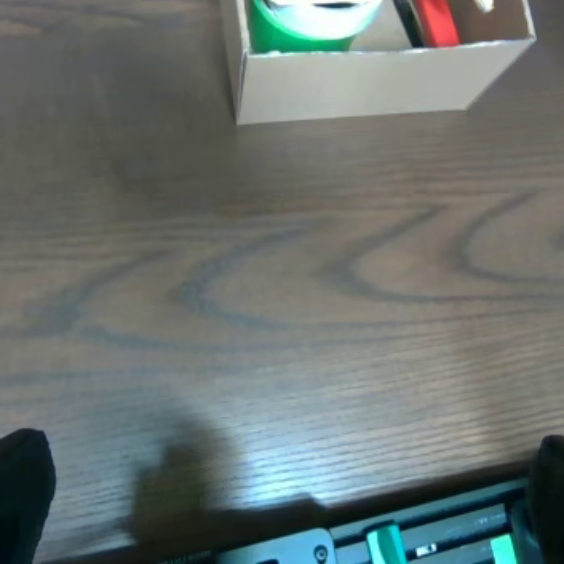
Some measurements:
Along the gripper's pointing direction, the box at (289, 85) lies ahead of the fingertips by 29.2 cm.
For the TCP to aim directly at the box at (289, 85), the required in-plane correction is 0.0 cm right and 3.5 cm up.
